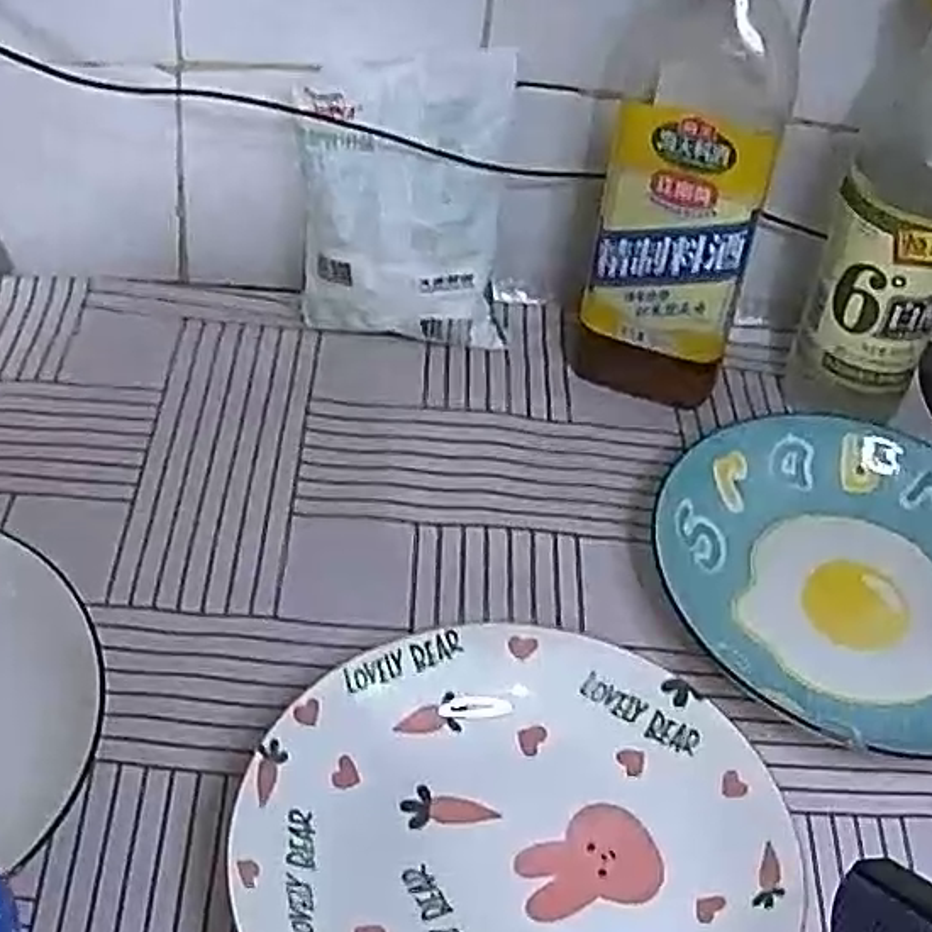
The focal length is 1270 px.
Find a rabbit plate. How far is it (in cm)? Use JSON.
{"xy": [517, 876], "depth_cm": 45.4}
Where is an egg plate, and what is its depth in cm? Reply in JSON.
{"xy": [856, 580], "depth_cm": 56.9}
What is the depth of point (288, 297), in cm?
69.0
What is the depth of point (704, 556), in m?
0.563
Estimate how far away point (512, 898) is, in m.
0.448
